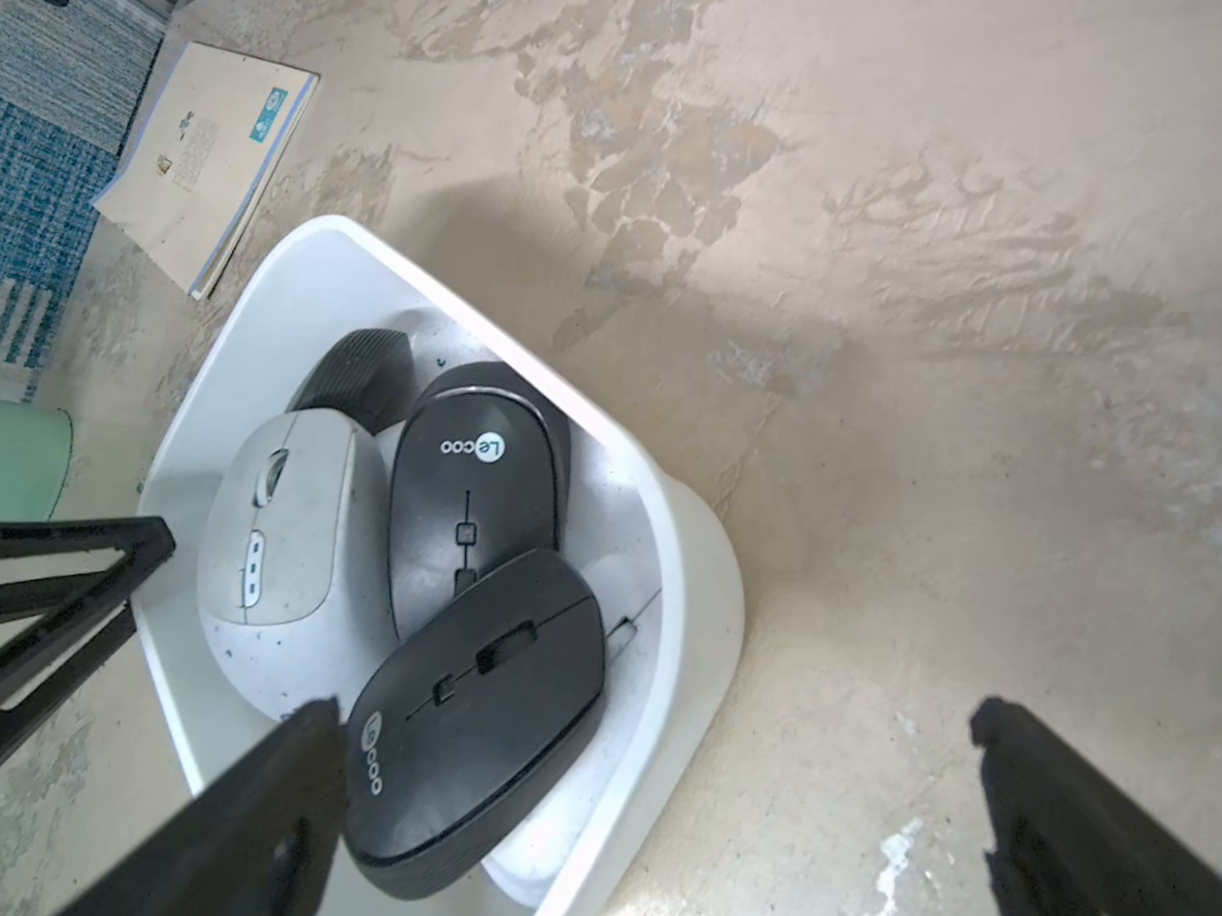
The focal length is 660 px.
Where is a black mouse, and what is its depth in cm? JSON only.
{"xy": [474, 716], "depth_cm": 17.2}
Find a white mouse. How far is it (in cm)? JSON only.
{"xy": [293, 559], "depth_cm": 21.9}
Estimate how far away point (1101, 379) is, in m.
0.17
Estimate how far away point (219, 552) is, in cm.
23.2
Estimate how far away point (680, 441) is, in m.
0.23
